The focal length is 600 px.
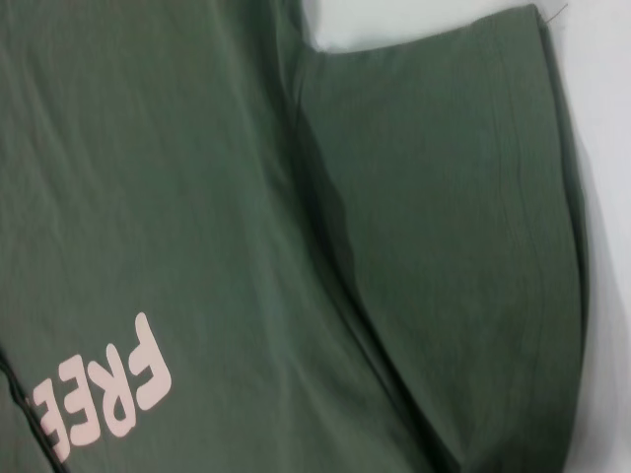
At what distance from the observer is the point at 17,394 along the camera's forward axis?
16.54 inches

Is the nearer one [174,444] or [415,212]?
[415,212]

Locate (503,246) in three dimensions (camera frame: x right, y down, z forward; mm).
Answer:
(59, 3, 194)

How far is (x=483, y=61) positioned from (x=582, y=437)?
12.1cm

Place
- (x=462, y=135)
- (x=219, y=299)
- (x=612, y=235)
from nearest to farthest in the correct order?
(x=612, y=235) → (x=462, y=135) → (x=219, y=299)

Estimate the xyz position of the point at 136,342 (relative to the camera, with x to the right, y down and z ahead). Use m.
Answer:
(-0.101, 0.057, 0.329)

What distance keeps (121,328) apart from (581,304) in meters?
0.248

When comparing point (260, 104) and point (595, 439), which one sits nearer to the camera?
point (595, 439)

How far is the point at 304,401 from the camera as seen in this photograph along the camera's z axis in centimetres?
24.6

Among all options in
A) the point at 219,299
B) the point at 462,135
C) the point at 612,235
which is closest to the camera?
the point at 612,235

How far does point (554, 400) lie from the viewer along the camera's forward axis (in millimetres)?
185

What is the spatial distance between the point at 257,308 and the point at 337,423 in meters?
0.064

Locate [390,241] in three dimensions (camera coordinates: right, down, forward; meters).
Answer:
(0.026, 0.001, 0.220)

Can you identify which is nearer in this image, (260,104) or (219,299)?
(260,104)

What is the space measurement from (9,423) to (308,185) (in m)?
0.324

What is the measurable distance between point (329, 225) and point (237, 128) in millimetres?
72

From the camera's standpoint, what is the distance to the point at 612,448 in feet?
0.576

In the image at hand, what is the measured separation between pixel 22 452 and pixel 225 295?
0.244 m

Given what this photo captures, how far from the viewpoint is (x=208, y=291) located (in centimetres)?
28.9

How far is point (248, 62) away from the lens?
0.259 metres

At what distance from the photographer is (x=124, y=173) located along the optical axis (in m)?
0.332

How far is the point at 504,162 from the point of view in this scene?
0.633ft

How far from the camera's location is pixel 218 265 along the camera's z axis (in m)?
0.284
